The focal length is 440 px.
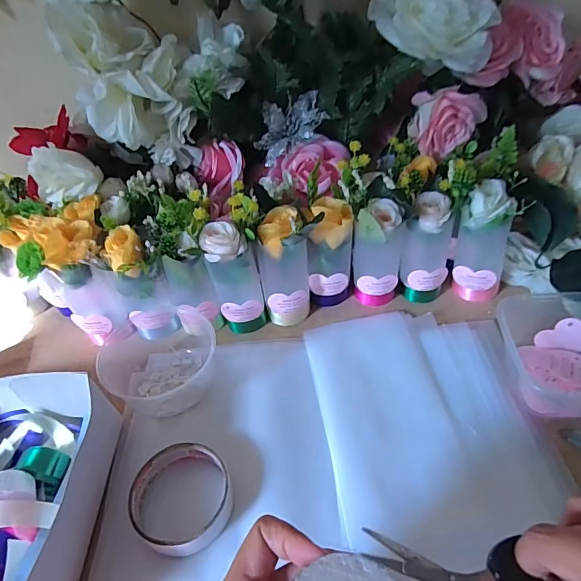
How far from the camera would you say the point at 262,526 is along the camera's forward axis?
0.226 m

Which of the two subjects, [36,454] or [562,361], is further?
[562,361]

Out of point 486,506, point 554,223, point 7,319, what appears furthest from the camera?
point 7,319

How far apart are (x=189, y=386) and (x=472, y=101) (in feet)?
1.330

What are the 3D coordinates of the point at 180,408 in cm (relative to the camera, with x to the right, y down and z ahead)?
(-10.9, 11.7, 43.8)

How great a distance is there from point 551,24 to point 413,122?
16.4cm

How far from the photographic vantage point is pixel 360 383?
444 millimetres

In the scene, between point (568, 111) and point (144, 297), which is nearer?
point (144, 297)

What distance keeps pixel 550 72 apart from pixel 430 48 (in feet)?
0.567

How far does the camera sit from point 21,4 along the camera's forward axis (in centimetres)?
47.8

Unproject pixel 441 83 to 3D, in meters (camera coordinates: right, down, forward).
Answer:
(0.156, -0.213, 0.454)

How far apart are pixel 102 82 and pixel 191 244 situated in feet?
0.631

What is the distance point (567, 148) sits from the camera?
491mm

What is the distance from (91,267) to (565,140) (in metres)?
0.528

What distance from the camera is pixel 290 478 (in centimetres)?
38.1

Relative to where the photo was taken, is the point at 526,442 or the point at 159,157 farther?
the point at 159,157

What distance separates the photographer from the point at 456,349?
458 millimetres

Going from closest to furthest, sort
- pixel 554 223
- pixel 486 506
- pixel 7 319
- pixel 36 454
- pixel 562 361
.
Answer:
pixel 486 506
pixel 36 454
pixel 562 361
pixel 554 223
pixel 7 319

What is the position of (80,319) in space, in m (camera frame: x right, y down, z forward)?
(-0.233, 0.032, 0.490)

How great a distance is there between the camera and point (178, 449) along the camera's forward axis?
0.389 m

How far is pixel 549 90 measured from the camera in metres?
0.508

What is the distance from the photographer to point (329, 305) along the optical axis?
20.80 inches

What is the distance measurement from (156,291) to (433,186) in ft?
1.058
